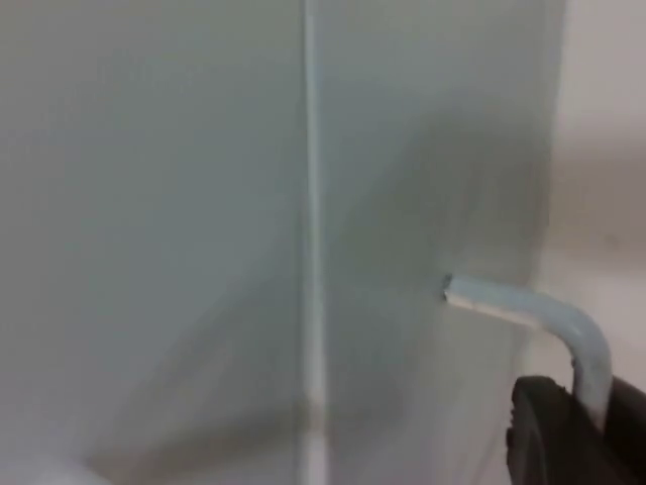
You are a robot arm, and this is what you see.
Prompt: If you stretched a string from the spot at pixel (583, 300) straight to the spot at pixel (569, 326), how long would it be (millimeters)?
Response: 33

Prompt: How far back from the lens is the spot at pixel (591, 109) (millimeters)?
Response: 139

Prompt: Compute the depth of the spot at pixel (590, 259) in camera coordinates. (in millimeters)
Response: 147

Prompt: Seen from the camera, which is farther off, the spot at pixel (583, 300) or the spot at pixel (570, 468)?
Response: spot at pixel (583, 300)

Prompt: Estimate, in the real 3D scene, the distance from the spot at pixel (591, 109) to the spot at pixel (590, 259). (in millimeters)
Response: 35

Prompt: Given 60 mm, is the spot at pixel (624, 86) nearer the camera than that? Answer yes or no.
Response: No.

Prompt: Depth to the spot at pixel (628, 189), please. (in millimeters)
Response: 139

